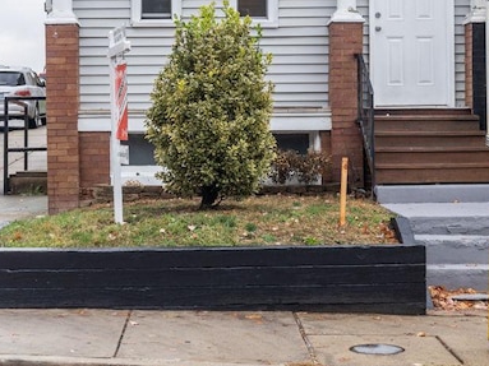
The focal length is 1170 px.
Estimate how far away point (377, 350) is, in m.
8.078
